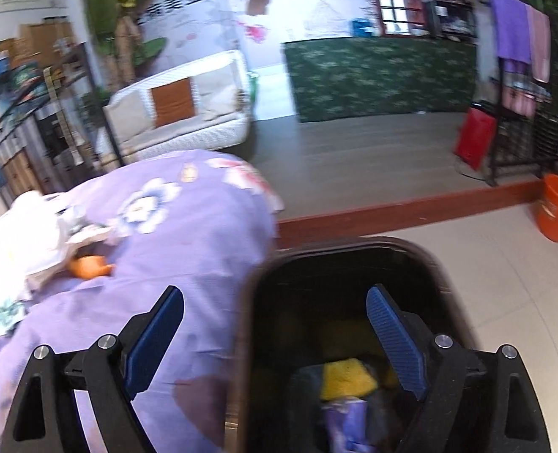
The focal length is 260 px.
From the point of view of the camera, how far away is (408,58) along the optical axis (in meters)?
1.702

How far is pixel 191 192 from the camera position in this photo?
0.383 meters

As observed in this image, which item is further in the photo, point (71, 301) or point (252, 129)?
point (252, 129)

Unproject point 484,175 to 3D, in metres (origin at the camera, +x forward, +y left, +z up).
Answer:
(1.077, -1.124, 0.274)

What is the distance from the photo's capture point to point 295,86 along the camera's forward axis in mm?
1980

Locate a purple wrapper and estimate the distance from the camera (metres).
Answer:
(349, 424), 0.293 metres

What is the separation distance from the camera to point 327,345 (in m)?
0.401

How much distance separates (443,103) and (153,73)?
114.96 inches

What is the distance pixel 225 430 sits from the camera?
0.491 feet

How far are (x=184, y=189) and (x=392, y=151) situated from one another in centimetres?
143.9

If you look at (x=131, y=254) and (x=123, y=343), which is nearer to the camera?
(x=123, y=343)

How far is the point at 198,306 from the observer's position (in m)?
0.211

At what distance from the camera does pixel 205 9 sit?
1793mm

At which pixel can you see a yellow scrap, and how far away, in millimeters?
(345, 375), 419 millimeters

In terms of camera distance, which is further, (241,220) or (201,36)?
(201,36)

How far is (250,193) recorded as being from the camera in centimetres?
38.0

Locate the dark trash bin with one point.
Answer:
(351, 251)

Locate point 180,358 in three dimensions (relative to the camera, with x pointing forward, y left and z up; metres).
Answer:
(0.172, 0.075, -0.103)

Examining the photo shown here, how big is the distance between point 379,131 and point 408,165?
1.910 ft

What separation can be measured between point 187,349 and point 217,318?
0.043 metres

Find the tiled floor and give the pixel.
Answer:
(529, 306)
